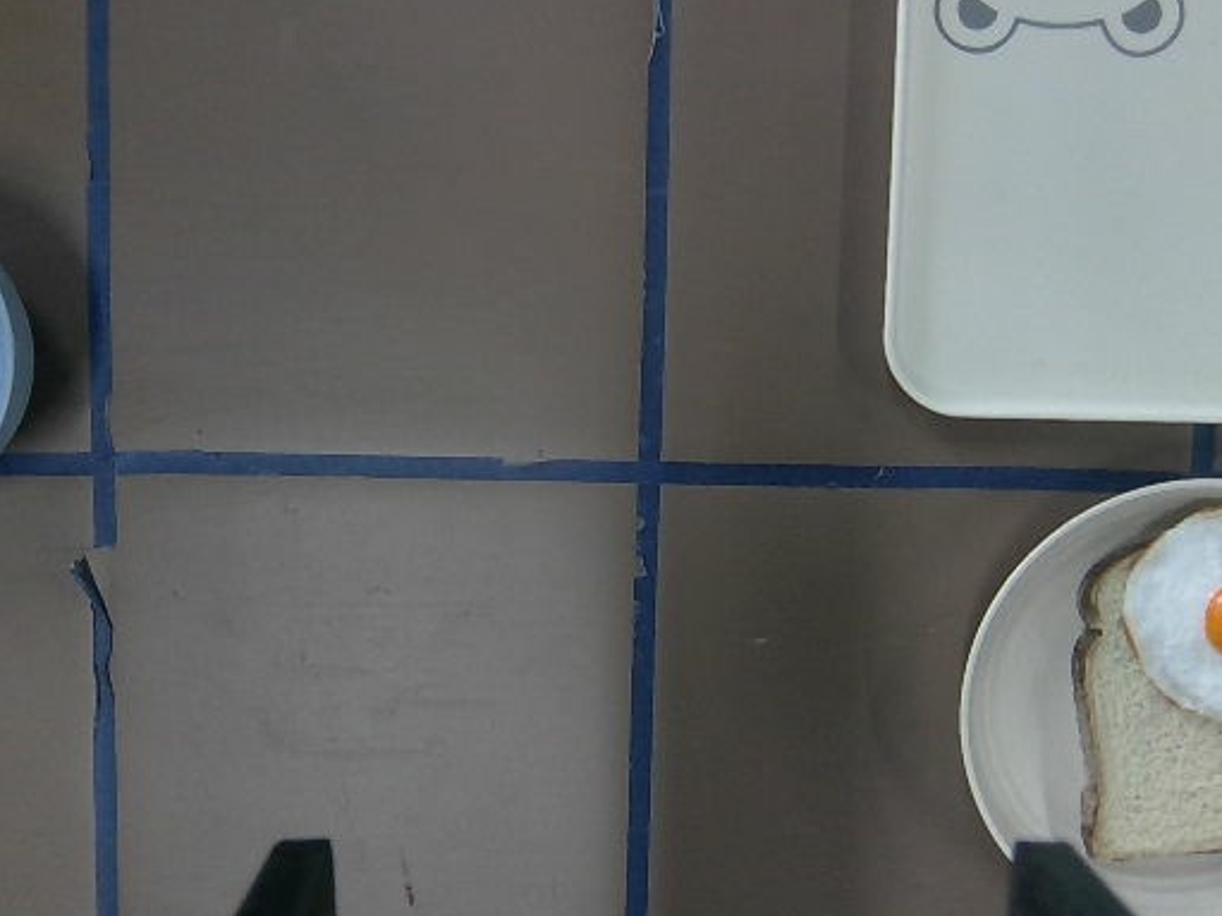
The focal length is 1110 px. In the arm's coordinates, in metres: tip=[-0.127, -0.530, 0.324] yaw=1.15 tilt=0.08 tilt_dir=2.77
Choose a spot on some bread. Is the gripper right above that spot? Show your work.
Bread: at (1180, 778)
Where the gripper would land: (616, 578)
Error right in the picture ≈ 0.238 m
Error up in the picture ≈ -0.088 m
Picture right, in the arm's axes = (cos(yaw), sin(yaw)) = (cos(1.15), sin(1.15)) = (0.408, 0.913)
Picture up, in the arm's axes = (-sin(yaw), cos(yaw)) = (-0.913, 0.408)
Move = error right × picture right + error up × picture up = 0.238 × (0.408, 0.913) + (-0.088) × (-0.913, 0.408) = (0.177, 0.181) m
Target = tip + move = (-0.127, -0.530) + (0.177, 0.181) = (0.050, -0.349) m
Length of the move = √(0.177² + 0.181²) = 0.253 m
Lined up (within 0.02 m)? 0.253 ≥ 0.02, so no
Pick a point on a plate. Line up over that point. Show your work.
Plate: at (1019, 742)
Where the gripper would land: (616, 578)
Error right in the picture ≈ 0.175 m
Error up in the picture ≈ -0.075 m
Picture right, in the arm's axes = (cos(yaw), sin(yaw)) = (cos(1.15), sin(1.15)) = (0.408, 0.913)
Picture up, in the arm's axes = (-sin(yaw), cos(yaw)) = (-0.913, 0.408)
Move = error right × picture right + error up × picture up = 0.175 × (0.408, 0.913) + (-0.075) × (-0.913, 0.408) = (0.140, 0.129) m
Target = tip + move = (-0.127, -0.530) + (0.140, 0.129) = (0.013, -0.401) m
Length of the move = √(0.140² + 0.129²) = 0.190 m
Lined up already (within 0.02 m)? 0.190 ≥ 0.02, so no
